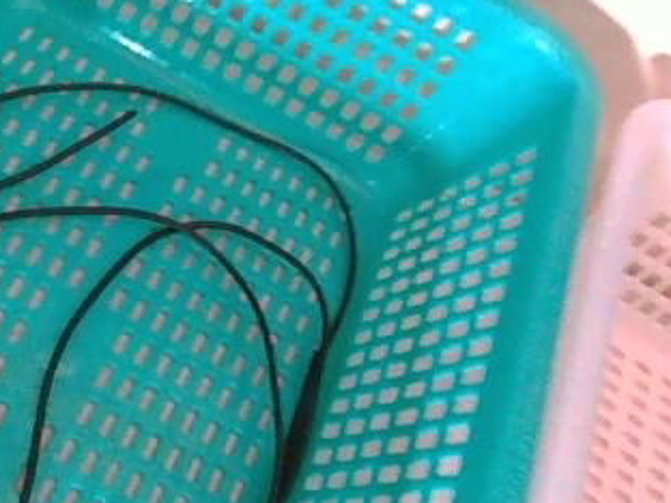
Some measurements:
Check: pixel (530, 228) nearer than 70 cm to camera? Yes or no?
Yes.

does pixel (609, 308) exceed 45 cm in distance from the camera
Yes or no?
No.

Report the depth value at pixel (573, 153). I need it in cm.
The depth is 31.4 cm.

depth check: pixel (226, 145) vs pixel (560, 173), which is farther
That's pixel (226, 145).

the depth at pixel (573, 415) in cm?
26.2 cm from the camera.

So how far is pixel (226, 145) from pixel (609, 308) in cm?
About 17.5 cm, straight-line.

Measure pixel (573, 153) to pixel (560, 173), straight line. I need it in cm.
It's about 1.0 cm.

